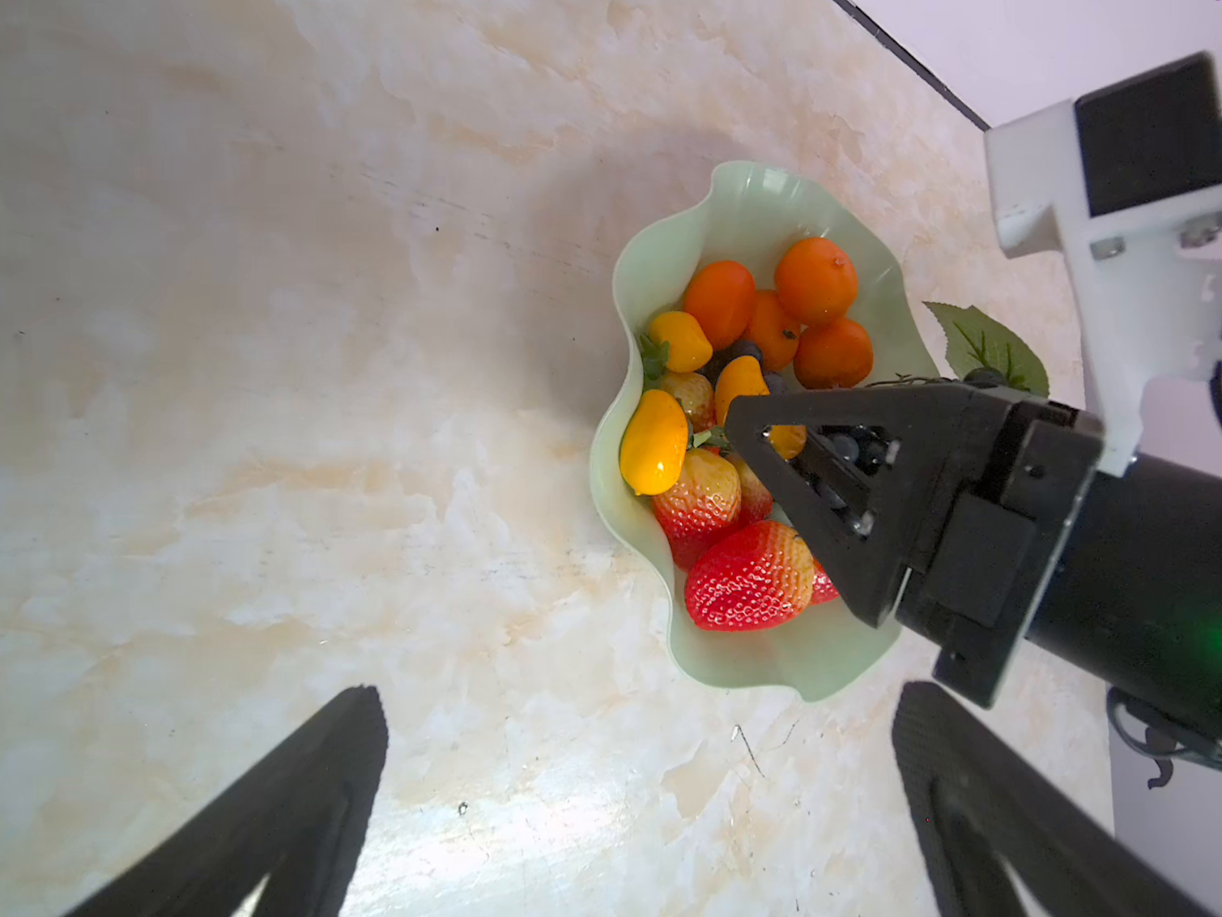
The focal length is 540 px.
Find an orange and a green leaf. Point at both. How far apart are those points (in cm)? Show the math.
Orange: at (818, 282), depth ~ 26.8 cm
Green leaf: at (980, 343), depth ~ 28.4 cm
Gap across the image ~ 9.3 cm
Depth gap = 28.4 - 26.8 = 1.6 cm
Straight-line distance = sqrt(gap across the image**2 + depth gap**2) = sqrt(9.3**2 + 1.6**2) = 9.4 cm
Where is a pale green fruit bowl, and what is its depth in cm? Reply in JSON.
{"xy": [764, 207], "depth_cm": 26.4}
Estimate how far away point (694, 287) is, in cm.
25.9
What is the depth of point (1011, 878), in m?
0.08
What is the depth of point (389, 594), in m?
0.20
